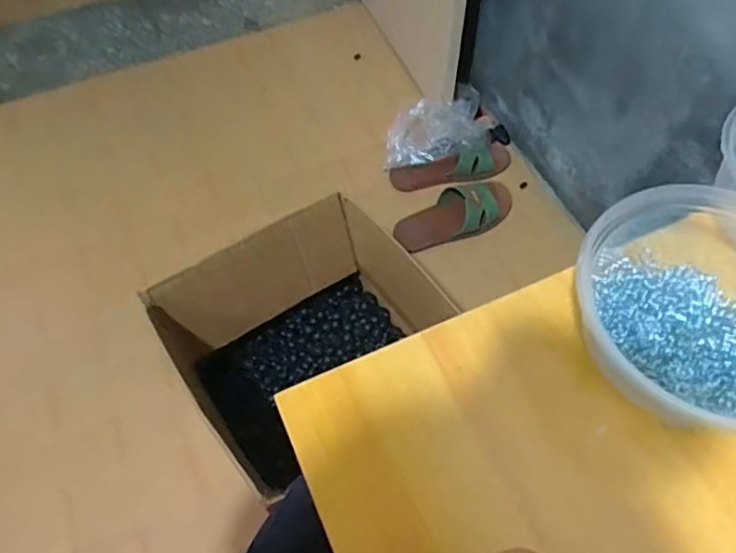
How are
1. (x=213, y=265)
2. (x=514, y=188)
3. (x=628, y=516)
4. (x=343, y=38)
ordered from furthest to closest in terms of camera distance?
(x=343, y=38) > (x=514, y=188) > (x=213, y=265) > (x=628, y=516)

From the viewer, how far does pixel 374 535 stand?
0.915 ft

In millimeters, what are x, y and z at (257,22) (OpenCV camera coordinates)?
(-250, -573, 1245)

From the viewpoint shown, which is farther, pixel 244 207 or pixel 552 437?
pixel 244 207

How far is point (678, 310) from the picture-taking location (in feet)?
1.051

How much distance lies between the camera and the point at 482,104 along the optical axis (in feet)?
3.675

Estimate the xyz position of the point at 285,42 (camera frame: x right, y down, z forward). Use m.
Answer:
(-0.170, -0.479, 1.127)

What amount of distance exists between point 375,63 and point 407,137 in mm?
305

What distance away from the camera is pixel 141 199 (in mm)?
952

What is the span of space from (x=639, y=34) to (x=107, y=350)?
0.874m

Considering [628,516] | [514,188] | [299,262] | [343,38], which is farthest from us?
[343,38]

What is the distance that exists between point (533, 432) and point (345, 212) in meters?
0.469

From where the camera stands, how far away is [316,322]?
31.99 inches

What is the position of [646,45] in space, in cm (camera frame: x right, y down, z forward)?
(35.1, -29.2, 69.5)

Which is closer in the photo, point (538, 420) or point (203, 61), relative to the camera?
point (538, 420)

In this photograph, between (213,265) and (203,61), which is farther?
(203,61)

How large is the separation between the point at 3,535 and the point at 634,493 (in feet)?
3.780

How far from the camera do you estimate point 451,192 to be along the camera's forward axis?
0.931 metres

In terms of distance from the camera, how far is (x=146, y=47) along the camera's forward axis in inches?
50.25

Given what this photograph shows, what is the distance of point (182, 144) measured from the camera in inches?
41.07

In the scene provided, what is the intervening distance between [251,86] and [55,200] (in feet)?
1.518

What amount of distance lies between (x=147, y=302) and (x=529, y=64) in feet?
2.374

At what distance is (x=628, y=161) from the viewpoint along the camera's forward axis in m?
0.810
